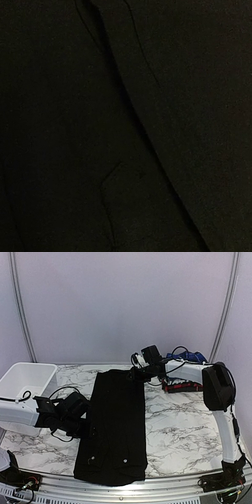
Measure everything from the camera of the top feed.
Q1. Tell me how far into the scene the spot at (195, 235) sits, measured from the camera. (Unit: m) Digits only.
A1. 0.161

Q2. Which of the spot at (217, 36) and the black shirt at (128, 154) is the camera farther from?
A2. spot at (217, 36)

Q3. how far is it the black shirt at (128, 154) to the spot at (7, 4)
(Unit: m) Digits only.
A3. 0.104

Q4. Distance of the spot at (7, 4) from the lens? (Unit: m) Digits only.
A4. 0.135

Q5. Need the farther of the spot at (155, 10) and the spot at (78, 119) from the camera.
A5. spot at (155, 10)

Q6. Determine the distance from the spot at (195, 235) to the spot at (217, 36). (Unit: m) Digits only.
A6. 0.128

